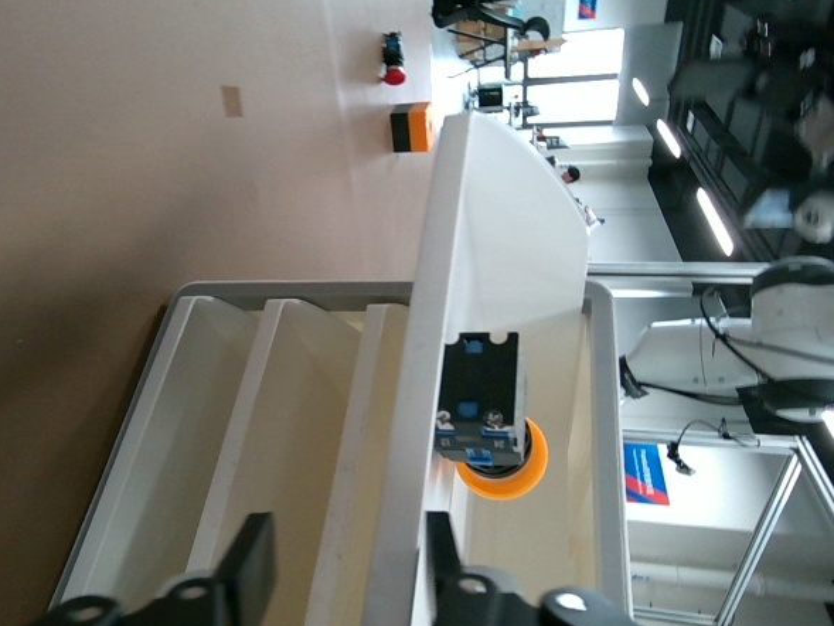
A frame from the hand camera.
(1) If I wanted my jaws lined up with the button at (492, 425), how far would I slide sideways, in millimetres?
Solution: right: 47 millimetres
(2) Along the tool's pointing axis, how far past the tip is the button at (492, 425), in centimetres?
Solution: approximately 2.9 centimetres
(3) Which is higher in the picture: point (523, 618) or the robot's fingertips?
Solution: the robot's fingertips
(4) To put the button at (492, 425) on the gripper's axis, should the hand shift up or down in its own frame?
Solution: up
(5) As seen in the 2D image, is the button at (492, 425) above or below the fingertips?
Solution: above
